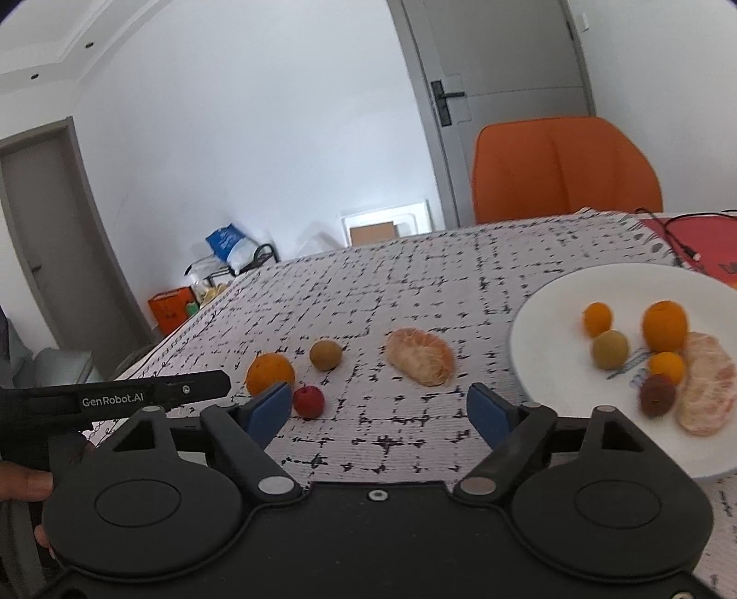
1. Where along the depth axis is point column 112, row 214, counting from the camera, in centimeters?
210.2 centimeters
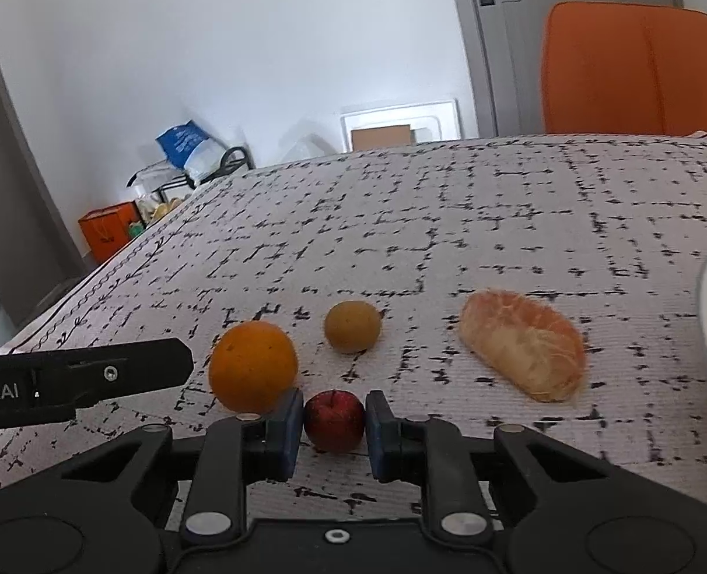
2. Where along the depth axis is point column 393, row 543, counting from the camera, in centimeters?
5.3 centimeters
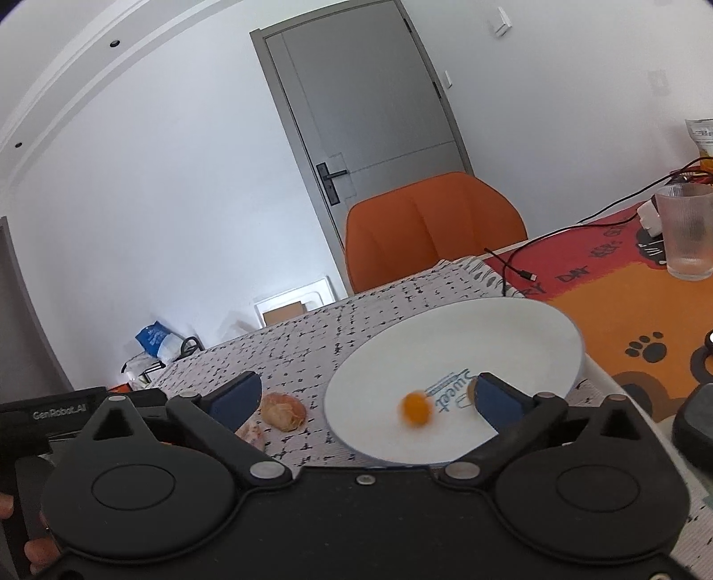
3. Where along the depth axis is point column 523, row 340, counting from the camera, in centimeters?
26.1 centimeters
